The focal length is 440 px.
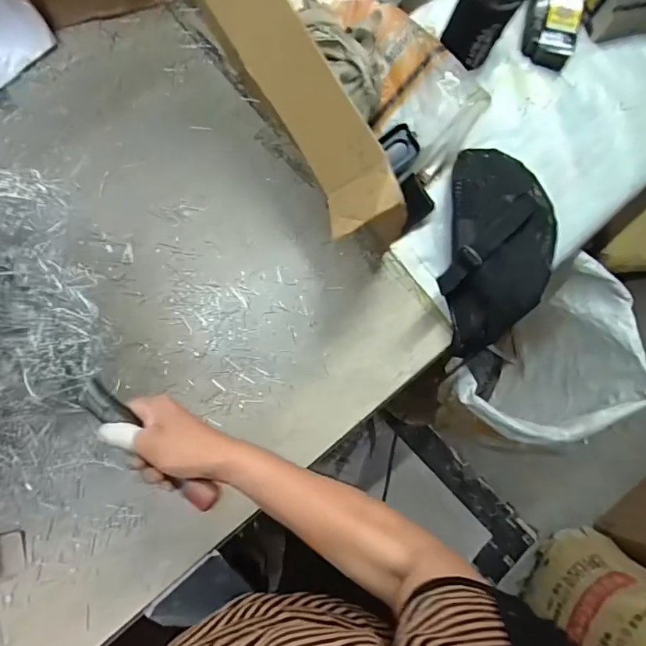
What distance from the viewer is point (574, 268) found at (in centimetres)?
77.2

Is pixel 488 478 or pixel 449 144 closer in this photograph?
pixel 449 144

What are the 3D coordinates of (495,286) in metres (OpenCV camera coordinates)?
(0.222, -0.047, 0.569)

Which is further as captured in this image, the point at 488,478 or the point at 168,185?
the point at 488,478

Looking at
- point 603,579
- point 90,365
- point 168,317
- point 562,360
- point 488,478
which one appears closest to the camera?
point 90,365

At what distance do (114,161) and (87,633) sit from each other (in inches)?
25.16

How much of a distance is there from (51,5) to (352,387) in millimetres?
752

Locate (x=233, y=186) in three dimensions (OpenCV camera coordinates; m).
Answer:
(-0.132, -0.202, 0.652)

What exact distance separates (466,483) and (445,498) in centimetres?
8.4

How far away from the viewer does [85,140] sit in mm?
641

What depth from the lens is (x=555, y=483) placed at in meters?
1.348

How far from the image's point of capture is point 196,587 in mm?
588

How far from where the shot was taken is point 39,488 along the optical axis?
585 mm

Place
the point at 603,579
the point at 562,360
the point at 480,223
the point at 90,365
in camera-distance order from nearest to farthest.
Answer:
the point at 90,365 → the point at 480,223 → the point at 562,360 → the point at 603,579

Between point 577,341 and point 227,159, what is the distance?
75.5cm

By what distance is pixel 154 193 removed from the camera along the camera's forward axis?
0.642 meters

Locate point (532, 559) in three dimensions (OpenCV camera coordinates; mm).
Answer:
(637, 718, 1340)

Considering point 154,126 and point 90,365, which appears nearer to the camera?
point 90,365

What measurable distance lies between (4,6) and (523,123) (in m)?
0.779

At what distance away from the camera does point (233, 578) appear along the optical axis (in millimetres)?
606

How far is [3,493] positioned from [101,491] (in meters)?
0.126

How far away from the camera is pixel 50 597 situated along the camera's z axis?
0.572 m

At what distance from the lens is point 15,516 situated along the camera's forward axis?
583 millimetres
